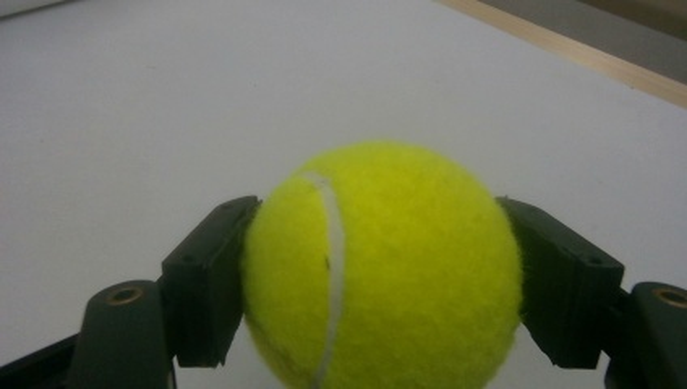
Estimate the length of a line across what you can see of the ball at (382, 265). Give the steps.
Actual span ~ 6.2 cm
Opposite edges: (242, 265), (519, 265)
Span in pixels = 519 - 242 = 277 px
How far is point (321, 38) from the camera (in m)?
0.306
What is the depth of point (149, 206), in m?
0.188
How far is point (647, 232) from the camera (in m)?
0.206
